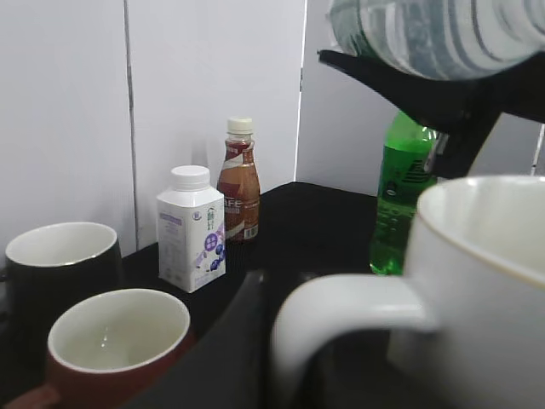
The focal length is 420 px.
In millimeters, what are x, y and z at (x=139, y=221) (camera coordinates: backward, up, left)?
(-544, -40, 173)

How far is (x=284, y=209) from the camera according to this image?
74.9 cm

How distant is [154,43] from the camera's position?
1.700 ft

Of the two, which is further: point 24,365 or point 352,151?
point 352,151

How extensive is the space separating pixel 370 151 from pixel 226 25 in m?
0.387

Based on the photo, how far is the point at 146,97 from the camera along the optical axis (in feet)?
1.709

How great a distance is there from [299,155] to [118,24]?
0.532 meters

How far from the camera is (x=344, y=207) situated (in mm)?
774

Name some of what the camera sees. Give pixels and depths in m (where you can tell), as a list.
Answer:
- green bottle (400, 196): 0.446 m
- brown drink bottle (238, 192): 0.567 m
- red cup (119, 341): 0.293 m
- black mug (51, 264)
- milk carton (192, 226): 0.443 m

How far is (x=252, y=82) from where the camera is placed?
28.46 inches

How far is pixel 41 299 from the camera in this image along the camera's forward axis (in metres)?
0.325

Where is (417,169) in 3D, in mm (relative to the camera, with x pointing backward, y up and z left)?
(-431, 22, -149)

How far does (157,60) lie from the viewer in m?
0.528

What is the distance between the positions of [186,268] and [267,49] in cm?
45.5

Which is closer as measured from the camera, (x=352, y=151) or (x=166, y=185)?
(x=166, y=185)

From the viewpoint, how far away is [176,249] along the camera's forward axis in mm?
457

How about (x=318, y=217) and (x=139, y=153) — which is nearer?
(x=139, y=153)

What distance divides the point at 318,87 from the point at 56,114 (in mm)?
575
